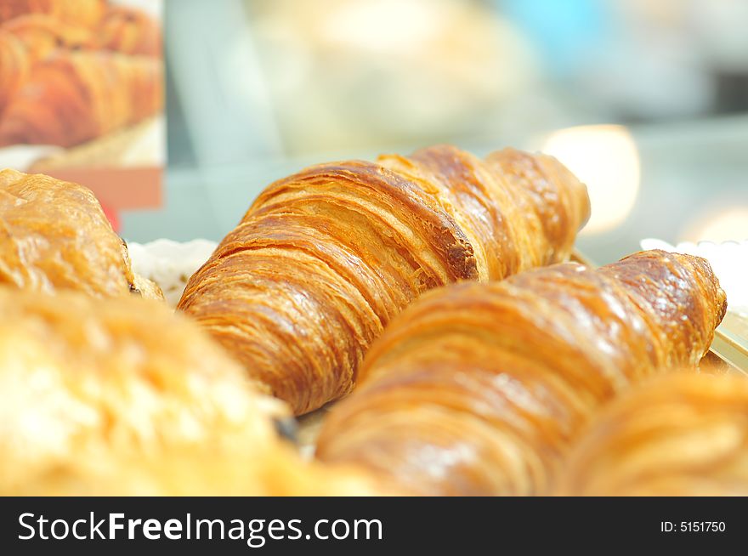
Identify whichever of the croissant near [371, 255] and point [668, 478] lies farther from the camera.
Looks like the croissant near [371, 255].
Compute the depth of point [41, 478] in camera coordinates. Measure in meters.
About 0.280 m.
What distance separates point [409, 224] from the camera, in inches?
Estimated at 14.9 in.
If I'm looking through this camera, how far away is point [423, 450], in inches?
11.9 in from the camera.
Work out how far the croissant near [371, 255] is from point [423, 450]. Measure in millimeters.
About 94 mm, straight-line.
